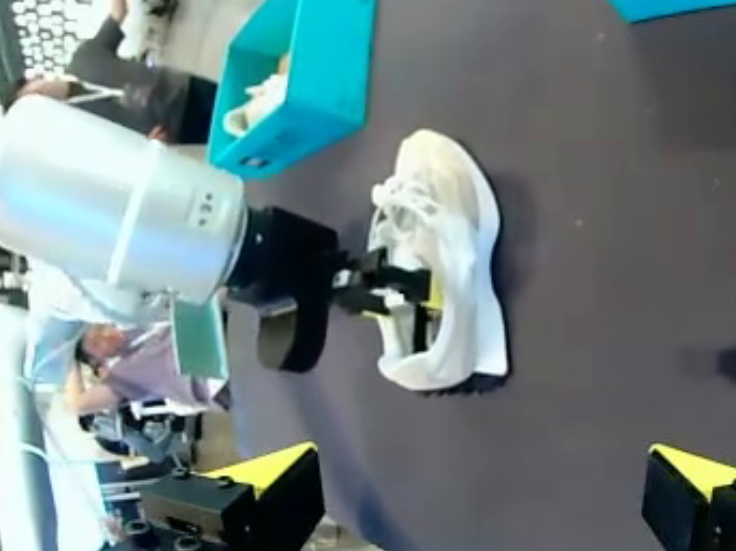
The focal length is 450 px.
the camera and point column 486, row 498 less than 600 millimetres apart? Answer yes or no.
yes

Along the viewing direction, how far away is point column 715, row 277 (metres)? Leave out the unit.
0.273

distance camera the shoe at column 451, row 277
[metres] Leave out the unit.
0.405

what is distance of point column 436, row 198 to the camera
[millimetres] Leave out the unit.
433

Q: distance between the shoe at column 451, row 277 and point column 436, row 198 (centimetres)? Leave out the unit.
8.3

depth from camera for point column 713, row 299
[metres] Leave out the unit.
0.273

